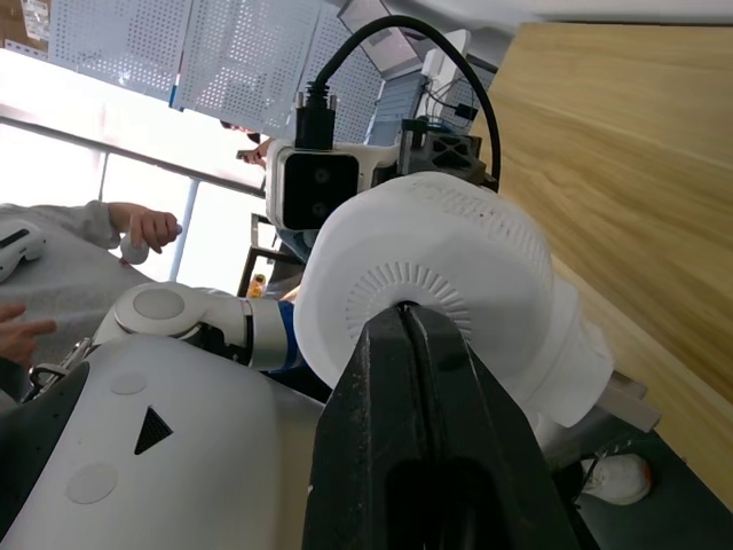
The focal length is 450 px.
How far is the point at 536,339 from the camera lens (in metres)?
0.109

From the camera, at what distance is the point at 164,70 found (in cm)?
137.0

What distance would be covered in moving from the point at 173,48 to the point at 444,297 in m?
1.553

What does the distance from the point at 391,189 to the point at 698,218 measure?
14.26 inches

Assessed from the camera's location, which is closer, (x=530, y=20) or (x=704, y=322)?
(x=704, y=322)

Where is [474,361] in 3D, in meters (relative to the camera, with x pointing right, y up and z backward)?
(0.017, -0.014, -0.073)

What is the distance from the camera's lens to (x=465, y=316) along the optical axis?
0.346 ft

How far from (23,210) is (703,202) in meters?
1.073

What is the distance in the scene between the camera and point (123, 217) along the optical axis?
93.6 centimetres

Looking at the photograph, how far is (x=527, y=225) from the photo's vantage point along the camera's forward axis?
0.110 metres

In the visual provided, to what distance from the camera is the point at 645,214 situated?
1.312ft

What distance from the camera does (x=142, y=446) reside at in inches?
8.98

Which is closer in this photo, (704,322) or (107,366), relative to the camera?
(107,366)

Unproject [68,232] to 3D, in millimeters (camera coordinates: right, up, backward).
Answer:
(-606, 89, -888)

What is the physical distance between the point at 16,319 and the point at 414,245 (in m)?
0.833

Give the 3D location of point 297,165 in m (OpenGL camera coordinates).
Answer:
(-0.035, 0.055, -0.222)

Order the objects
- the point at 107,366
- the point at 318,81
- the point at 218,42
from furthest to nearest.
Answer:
the point at 218,42 > the point at 107,366 > the point at 318,81

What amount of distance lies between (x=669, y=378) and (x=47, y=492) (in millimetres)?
408

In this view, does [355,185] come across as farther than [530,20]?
No

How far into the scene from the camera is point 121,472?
214 mm

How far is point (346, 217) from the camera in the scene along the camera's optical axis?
105 mm

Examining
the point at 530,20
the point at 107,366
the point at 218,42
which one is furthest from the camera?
the point at 218,42

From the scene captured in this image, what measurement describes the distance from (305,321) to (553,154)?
50.8 cm
